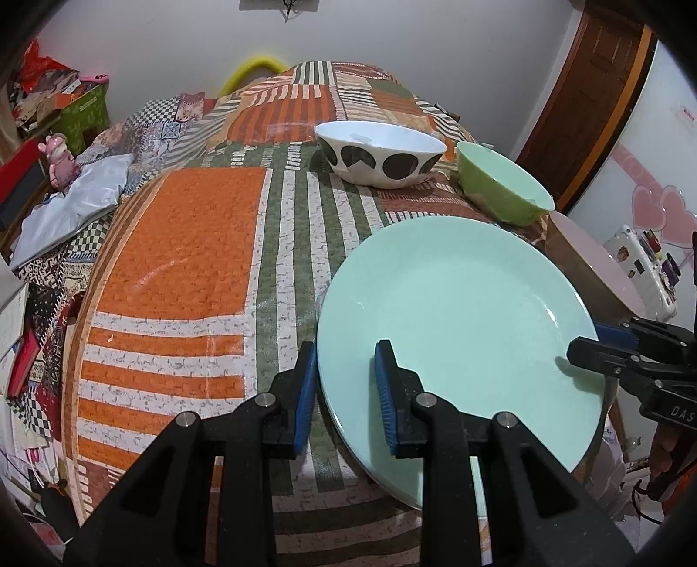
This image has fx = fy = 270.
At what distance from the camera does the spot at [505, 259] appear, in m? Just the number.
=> 0.167
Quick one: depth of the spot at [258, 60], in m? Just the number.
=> 1.024
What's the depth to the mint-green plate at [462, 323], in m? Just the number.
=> 0.142
